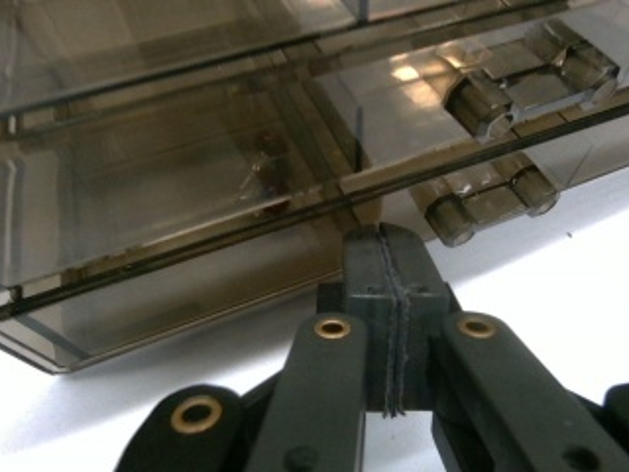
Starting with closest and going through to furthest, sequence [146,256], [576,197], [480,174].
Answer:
[146,256] → [480,174] → [576,197]

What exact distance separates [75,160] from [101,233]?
1.7 centimetres

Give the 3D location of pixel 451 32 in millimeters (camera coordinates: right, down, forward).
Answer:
(23, -35, 72)

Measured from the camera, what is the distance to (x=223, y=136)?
73 mm

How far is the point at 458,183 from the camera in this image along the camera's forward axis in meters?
0.108

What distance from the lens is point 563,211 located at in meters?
0.131

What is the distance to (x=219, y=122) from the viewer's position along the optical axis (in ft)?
0.231

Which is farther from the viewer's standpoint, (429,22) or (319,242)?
(319,242)

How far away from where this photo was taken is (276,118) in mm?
74

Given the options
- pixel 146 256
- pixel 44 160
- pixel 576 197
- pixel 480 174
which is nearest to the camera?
pixel 44 160

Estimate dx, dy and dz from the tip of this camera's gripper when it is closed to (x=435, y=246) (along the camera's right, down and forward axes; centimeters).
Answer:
(2.2, -0.4, 1.3)

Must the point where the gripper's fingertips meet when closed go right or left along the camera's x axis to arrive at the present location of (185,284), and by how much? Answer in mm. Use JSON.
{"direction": "left", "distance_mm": 44}

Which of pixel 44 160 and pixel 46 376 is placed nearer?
pixel 44 160

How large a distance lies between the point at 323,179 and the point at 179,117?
0.033 meters

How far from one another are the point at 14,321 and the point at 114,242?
2.6cm

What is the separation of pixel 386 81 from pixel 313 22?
1.9 cm

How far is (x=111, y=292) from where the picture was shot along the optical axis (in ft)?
0.299

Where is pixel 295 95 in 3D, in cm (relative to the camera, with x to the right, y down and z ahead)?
(-0.3, -2.3, 7.1)

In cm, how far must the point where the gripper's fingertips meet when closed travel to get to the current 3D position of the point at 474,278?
3.2

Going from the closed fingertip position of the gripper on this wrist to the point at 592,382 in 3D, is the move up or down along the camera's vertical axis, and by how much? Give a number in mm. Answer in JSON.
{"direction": "down", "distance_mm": 29}

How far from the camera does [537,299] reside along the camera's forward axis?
0.378 feet

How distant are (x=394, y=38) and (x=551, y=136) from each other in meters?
0.060

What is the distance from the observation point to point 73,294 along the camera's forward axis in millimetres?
87

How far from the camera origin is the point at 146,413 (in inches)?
4.09

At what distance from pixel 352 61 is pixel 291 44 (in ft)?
0.037

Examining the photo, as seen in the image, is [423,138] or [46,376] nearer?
[423,138]

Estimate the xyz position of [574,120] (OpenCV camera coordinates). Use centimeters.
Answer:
(6.6, -2.9, 10.5)
